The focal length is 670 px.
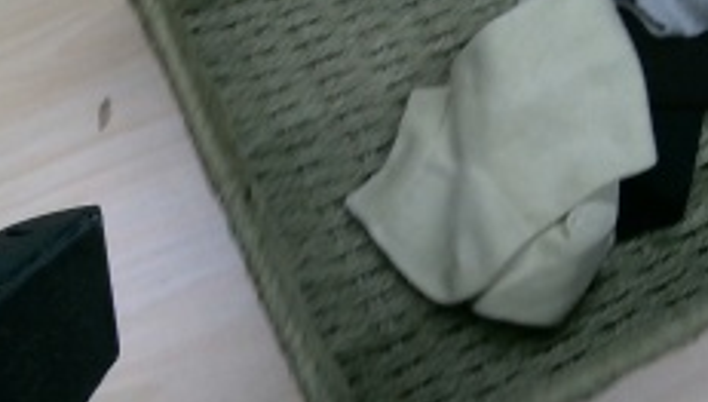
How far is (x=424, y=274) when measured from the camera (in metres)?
0.256

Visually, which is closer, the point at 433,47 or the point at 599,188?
the point at 599,188

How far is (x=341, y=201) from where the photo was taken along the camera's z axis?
28.2 cm

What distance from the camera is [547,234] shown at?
240mm

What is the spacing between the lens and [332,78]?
30.1 cm

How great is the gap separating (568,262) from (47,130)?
23.2 cm

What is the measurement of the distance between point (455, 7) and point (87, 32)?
0.173 metres

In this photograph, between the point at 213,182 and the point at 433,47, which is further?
the point at 433,47

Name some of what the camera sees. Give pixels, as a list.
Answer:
- woven basket [246, 151]

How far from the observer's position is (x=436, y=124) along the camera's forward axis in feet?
0.890

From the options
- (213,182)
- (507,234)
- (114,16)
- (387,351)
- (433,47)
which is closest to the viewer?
(213,182)

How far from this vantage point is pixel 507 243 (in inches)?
9.40

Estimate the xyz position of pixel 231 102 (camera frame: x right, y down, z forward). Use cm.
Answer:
(-5.3, -4.3, 29.9)

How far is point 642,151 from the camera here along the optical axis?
24.2cm

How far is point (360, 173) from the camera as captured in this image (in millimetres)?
285

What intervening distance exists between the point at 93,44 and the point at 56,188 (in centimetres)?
7.2

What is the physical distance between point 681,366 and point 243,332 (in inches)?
6.97

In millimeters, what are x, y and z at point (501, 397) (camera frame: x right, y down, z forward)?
(57, 76, 252)
